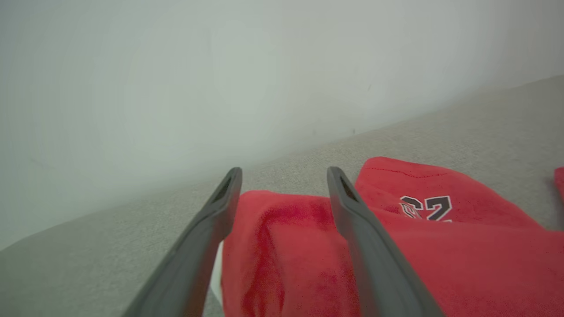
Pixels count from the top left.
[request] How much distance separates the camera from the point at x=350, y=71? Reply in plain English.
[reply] The picture puts the point at x=350, y=71 at a depth of 14.4 inches.
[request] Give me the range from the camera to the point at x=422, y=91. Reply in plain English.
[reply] The scene depth at the point at x=422, y=91 is 16.5 inches.
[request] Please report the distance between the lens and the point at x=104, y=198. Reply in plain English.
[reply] In this image, the depth of the point at x=104, y=198 is roughly 14.8 inches.
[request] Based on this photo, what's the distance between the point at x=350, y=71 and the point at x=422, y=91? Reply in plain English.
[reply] The point at x=350, y=71 and the point at x=422, y=91 sit about 6.8 inches from each other.
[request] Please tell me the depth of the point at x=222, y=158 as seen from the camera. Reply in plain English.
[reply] From the viewpoint of this photo, the point at x=222, y=158 is 15.4 inches away.
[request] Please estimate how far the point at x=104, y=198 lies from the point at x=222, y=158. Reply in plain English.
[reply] The real-world distance between the point at x=104, y=198 and the point at x=222, y=158 is approximately 8.7 inches.
